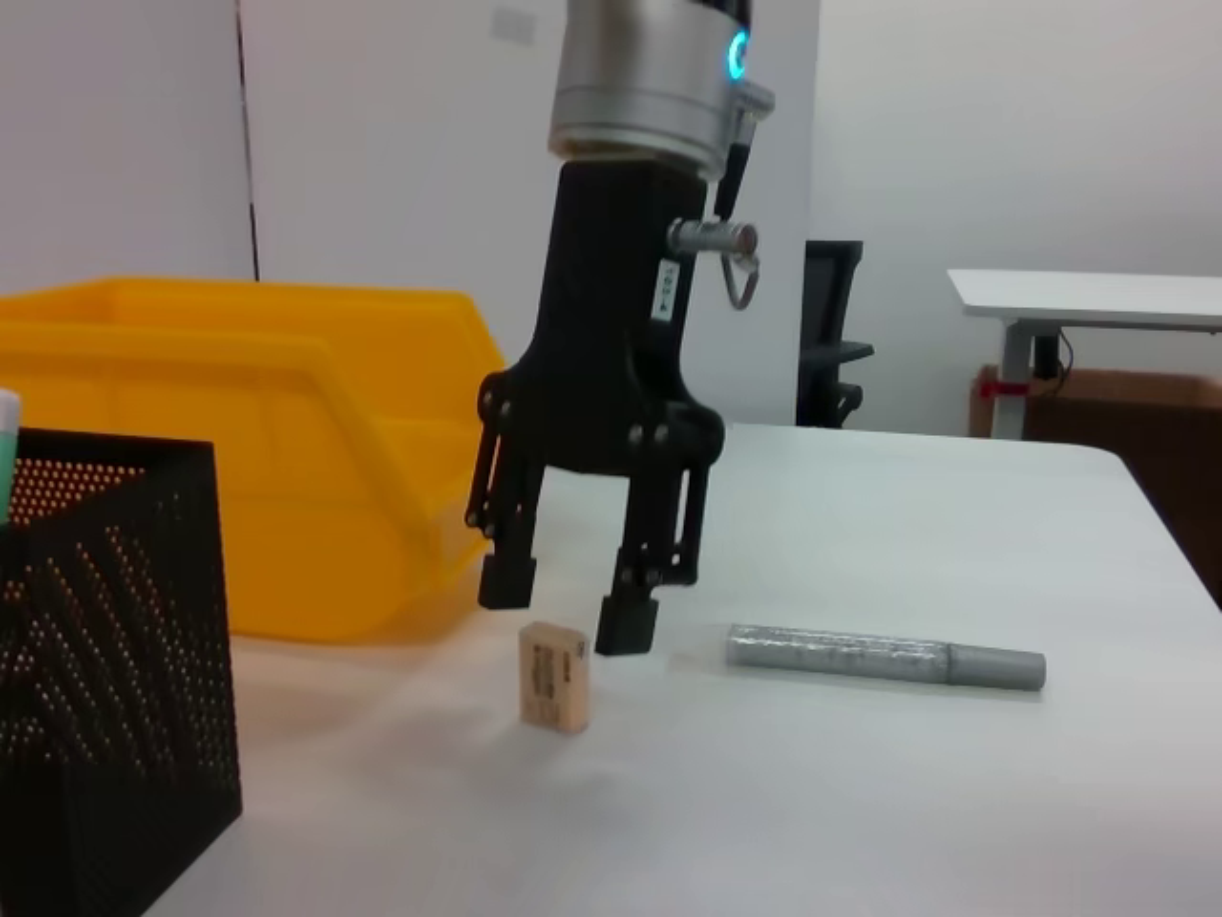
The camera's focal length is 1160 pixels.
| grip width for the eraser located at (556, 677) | 23 mm |
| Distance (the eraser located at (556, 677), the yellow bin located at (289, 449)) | 129 mm |
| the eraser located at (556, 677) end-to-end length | 36 mm |
